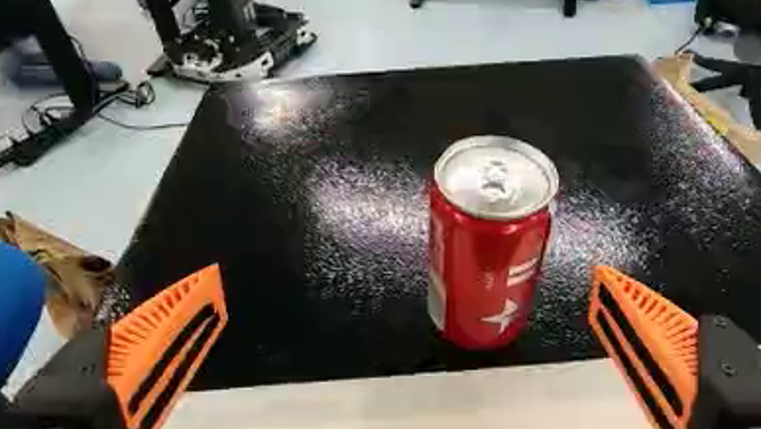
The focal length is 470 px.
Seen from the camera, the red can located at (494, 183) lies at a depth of 204 millimetres.
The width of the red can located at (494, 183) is 51 millimetres.
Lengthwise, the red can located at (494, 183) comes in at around 110 millimetres.
